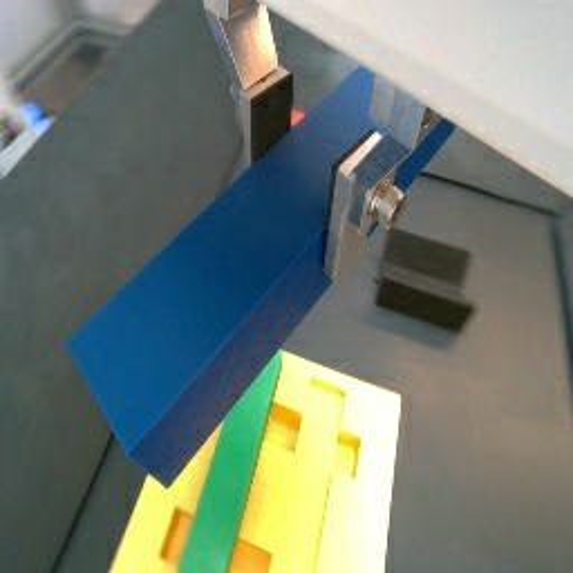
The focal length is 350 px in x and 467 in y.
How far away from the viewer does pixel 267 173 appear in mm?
158

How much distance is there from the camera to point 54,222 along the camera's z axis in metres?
0.38

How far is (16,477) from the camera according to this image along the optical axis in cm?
33.1

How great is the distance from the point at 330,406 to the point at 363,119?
0.26m

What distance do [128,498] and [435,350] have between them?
39.8 cm

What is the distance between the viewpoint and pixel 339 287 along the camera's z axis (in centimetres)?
50.8

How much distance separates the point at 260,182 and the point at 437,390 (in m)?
0.38

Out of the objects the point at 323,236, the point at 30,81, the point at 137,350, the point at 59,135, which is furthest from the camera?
the point at 30,81

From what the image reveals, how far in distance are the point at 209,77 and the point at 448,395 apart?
20.56 inches

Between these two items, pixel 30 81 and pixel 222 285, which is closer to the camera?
pixel 222 285

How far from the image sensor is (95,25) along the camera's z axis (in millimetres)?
846

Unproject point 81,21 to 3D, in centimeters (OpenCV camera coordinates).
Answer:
(-48.7, -49.4, 85.2)

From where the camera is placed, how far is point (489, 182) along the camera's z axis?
60.1 cm

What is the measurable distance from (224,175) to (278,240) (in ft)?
1.57

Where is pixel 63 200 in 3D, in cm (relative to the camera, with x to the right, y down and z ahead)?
(-24.4, -7.5, 39.2)

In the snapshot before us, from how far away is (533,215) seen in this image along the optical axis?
0.58 m

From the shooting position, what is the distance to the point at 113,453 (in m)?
0.40

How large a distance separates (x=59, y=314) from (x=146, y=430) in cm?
33.0

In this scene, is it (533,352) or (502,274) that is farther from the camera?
(502,274)

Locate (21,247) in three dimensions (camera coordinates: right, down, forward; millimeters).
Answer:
(-265, -32, 356)

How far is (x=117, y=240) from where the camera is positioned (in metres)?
0.43

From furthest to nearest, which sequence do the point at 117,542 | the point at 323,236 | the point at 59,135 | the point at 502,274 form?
the point at 502,274 → the point at 59,135 → the point at 117,542 → the point at 323,236

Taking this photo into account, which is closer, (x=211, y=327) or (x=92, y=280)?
(x=211, y=327)
